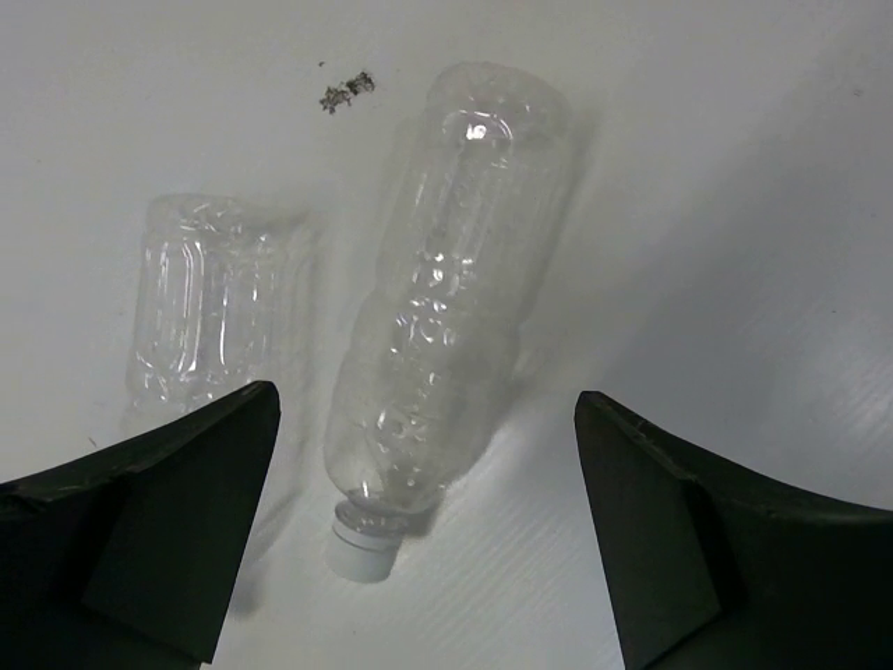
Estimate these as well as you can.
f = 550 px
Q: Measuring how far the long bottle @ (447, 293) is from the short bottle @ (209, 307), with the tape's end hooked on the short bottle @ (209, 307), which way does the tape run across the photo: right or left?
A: right
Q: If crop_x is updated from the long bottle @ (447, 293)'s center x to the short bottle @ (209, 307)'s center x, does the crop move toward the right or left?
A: left
